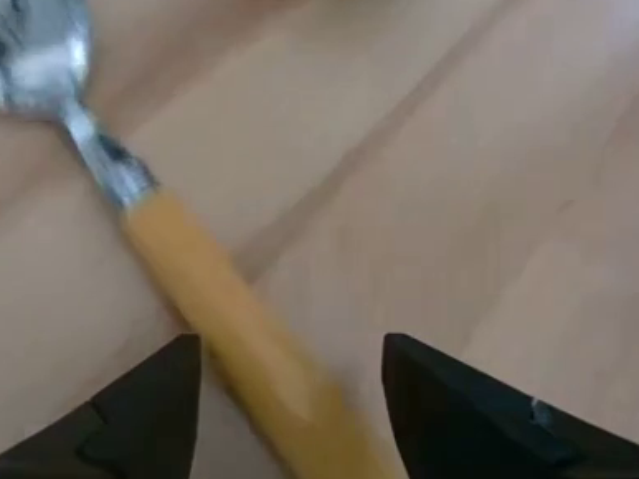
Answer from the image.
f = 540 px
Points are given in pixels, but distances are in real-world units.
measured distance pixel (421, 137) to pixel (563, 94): 5.2 cm.
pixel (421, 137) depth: 15.2 cm.
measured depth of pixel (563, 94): 17.3 cm.
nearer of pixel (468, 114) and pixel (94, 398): Pixel (94, 398).
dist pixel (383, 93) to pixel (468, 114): 2.5 cm.
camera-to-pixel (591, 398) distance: 13.6 cm.
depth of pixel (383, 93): 15.4 cm.
